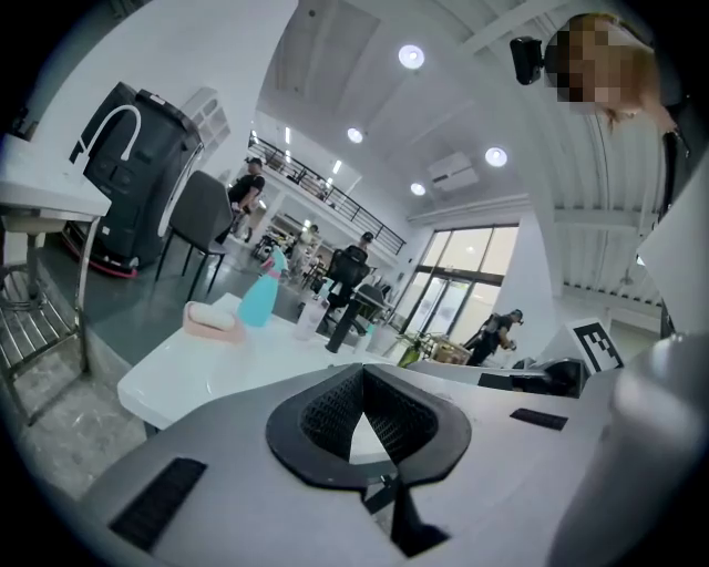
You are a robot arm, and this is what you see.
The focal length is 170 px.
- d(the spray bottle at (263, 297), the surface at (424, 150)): 616.6 centimeters.
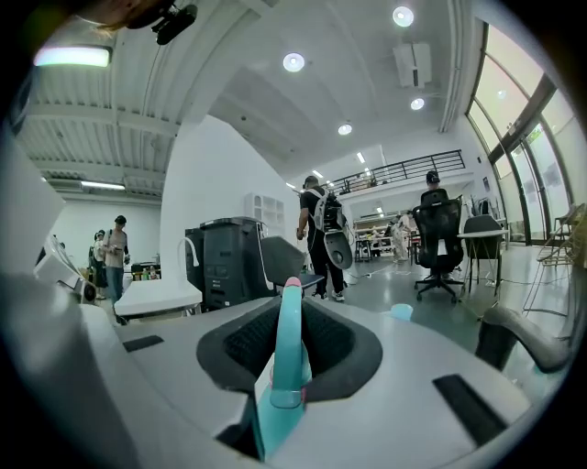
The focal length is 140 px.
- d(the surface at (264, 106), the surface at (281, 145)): 208.4 centimeters.
